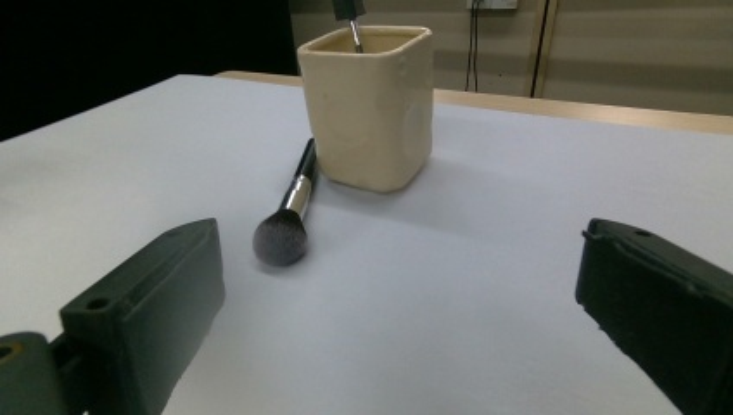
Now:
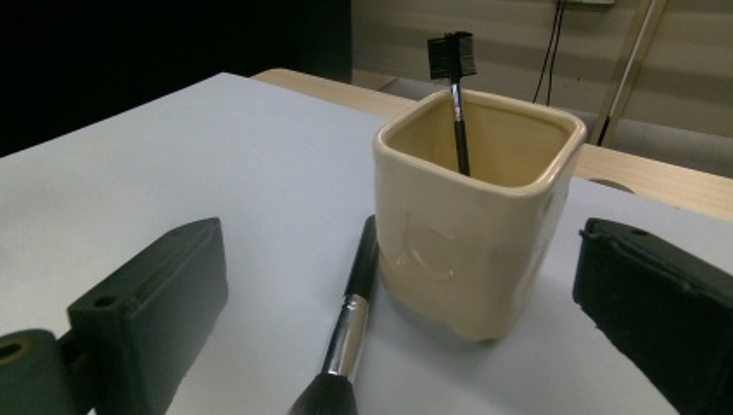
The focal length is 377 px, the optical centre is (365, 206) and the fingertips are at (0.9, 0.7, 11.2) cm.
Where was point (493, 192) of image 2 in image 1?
[366, 57]
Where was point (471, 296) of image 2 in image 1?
[375, 147]
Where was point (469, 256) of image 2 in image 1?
[366, 113]
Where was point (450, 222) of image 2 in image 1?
[349, 89]
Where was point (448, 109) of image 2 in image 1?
[351, 39]
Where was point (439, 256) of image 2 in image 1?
[352, 126]
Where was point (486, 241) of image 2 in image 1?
[372, 96]
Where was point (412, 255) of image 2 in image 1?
[335, 131]
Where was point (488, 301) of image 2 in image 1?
[386, 149]
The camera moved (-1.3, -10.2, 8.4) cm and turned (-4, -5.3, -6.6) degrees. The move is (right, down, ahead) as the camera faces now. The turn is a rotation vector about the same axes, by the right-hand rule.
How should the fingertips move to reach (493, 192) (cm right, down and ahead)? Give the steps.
Same point in image 1: (366, 57)
Lens distortion: small
With the camera's turn undone = (366, 57) rotated by (4, 5.3, 6.6) degrees = (421, 28)
Parallax in y = 28 - 192 = -164 px
Pixels from centre = 28 - 206 = -178 px
Depth = (focal length · move down - pixels from centre · move ahead) / parallax = (377 · (-10.2) - (-178) · 8.4) / (-164) = (-3845.4 - (-1495.2)) / (-164) = -2350.2 / (-164) = 14.3 cm
Right of the camera = (x - centre x) · depth / focal length = (493 - 365) · 14.3 / 377 = 4.9 cm
Down from the camera = (y - centre y) · depth / focal length = (192 - 206) · 14.3 / 377 = -0.5 cm
Offset = (right, down, depth) - fingertips = (4.9, -0.5, 14.3) - (0.9, 0.7, 11.2) = (4.0, -1.2, 3.1) cm
Between the fingers? no
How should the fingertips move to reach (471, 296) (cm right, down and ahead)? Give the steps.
Same point in image 1: (375, 147)
Lens distortion: small
With the camera's turn undone = (375, 147) rotated by (4, 5.3, 6.6) degrees = (419, 123)
Parallax in y = 123 - 296 = -173 px
Pixels from centre = 123 - 206 = -83 px
Depth = (focal length · move down - pixels from centre · move ahead) / parallax = (377 · (-10.2) - (-83) · 8.4) / (-173) = (-3845.4 - (-697.2)) / (-173) = -3148.2 / (-173) = 18.2 cm
Right of the camera = (x - centre x) · depth / focal length = (471 - 365) · 18.2 / 377 = 5.1 cm
Down from the camera = (y - centre y) · depth / focal length = (296 - 206) · 18.2 / 377 = 4.3 cm
Offset = (right, down, depth) - fingertips = (5.1, 4.3, 18.2) - (0.9, 0.7, 11.2) = (4.2, 3.6, 7.0) cm
Between the fingers? no
